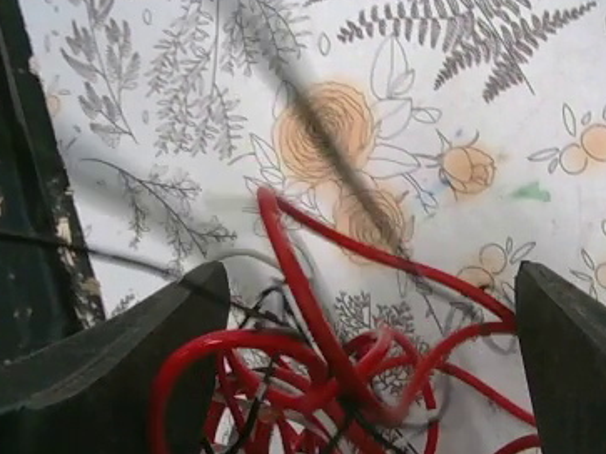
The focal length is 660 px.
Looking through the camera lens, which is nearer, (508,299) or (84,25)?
(508,299)

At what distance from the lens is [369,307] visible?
8.90 inches

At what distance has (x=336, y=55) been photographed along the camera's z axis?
9.79 inches

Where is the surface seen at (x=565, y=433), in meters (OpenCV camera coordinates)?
(0.044, 0.035, 0.109)

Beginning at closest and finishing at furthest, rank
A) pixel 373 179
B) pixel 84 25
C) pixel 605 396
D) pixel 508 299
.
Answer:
pixel 605 396, pixel 508 299, pixel 373 179, pixel 84 25

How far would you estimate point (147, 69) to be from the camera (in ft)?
0.943

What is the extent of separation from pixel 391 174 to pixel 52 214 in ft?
0.527

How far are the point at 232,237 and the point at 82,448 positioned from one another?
0.573 feet

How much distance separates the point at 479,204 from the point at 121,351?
0.485 ft

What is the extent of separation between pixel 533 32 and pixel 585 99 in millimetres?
31

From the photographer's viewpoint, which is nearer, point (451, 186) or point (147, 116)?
point (451, 186)

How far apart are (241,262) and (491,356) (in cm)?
9.8

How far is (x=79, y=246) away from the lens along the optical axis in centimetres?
29.4

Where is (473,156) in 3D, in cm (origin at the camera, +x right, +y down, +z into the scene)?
(5.8, -2.4, 21.9)

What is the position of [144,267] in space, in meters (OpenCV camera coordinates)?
(-0.062, 0.016, 0.270)

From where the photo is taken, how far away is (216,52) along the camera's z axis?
27.3cm

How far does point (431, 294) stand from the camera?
0.713ft

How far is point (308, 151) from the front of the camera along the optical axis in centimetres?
24.7

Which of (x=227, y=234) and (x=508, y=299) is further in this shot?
(x=227, y=234)

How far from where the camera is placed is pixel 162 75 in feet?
0.929

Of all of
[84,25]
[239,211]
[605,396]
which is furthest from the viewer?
[84,25]

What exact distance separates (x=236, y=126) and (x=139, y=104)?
0.165 ft

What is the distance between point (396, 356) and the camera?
21.6cm
